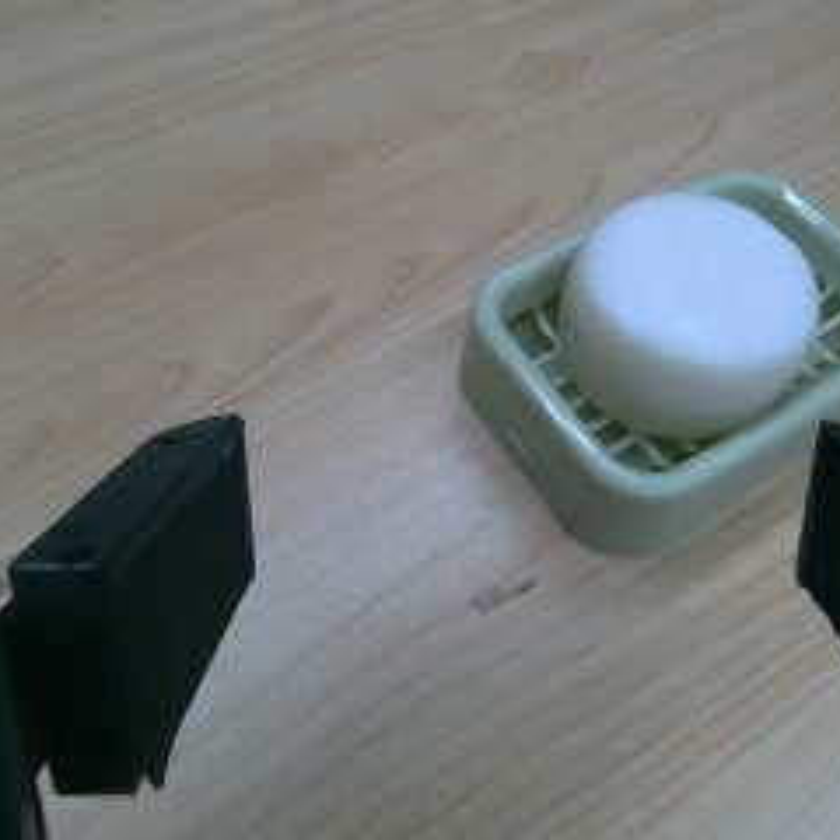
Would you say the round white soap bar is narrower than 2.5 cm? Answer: No
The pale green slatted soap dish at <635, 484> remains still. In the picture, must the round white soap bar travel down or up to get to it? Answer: Down
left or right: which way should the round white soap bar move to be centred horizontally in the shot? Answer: Left
